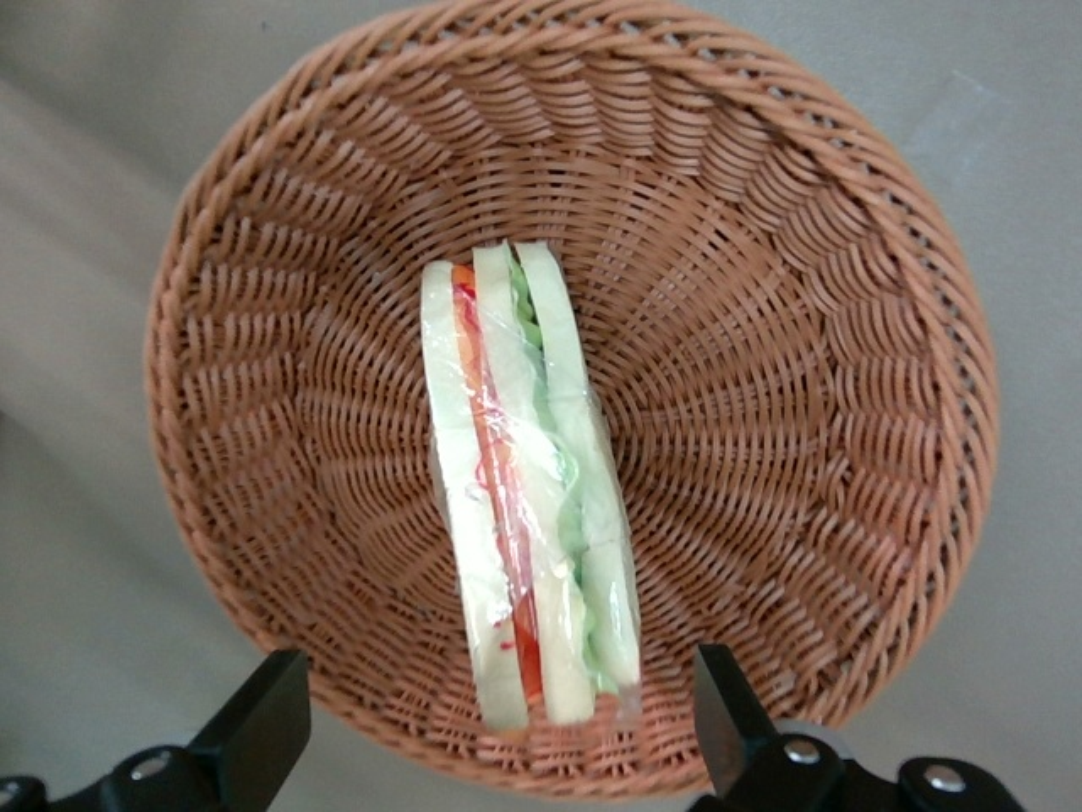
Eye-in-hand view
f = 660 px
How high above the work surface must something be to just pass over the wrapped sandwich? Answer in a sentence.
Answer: It reaches 0.129 m.
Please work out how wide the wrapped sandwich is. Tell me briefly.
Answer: Something like 0.051 m.
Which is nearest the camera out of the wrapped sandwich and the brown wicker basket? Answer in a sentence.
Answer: The wrapped sandwich is nearer.
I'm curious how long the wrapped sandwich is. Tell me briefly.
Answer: Roughly 0.151 m at its longest.
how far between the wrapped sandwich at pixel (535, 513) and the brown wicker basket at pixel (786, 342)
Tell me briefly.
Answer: Straight line: 0.123 m.
